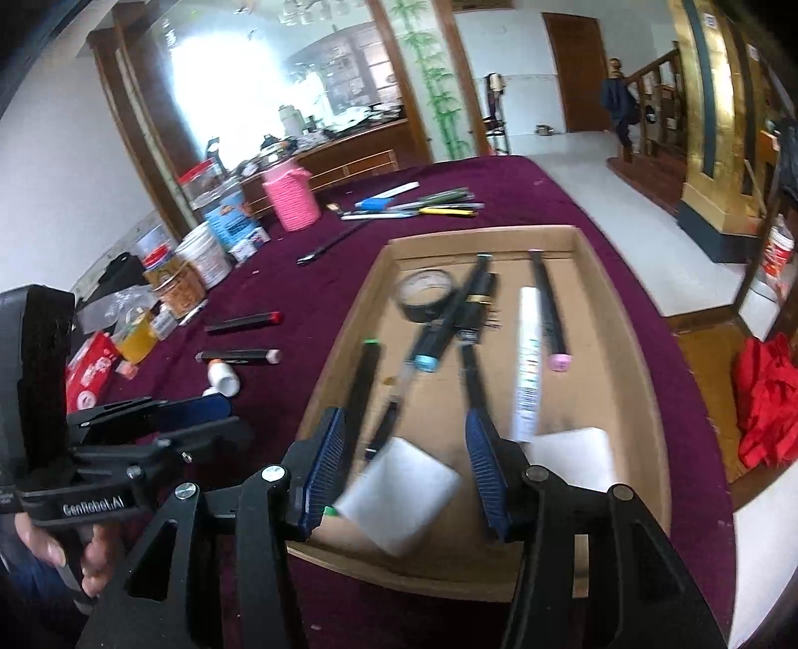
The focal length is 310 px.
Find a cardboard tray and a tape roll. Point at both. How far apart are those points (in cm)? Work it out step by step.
Cardboard tray: at (605, 391), depth: about 17.2 cm
Tape roll: at (422, 296), depth: about 28.2 cm
Gap across the image: about 13.9 cm
Depth gap = 28.2 - 17.2 = 11.0 cm
Distance = sqrt(gap across the image^2 + depth gap^2) = sqrt(13.9^2 + 11.0^2) = 17.7 cm
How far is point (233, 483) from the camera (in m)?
0.21
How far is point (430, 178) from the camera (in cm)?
56.9
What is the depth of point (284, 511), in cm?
6.7
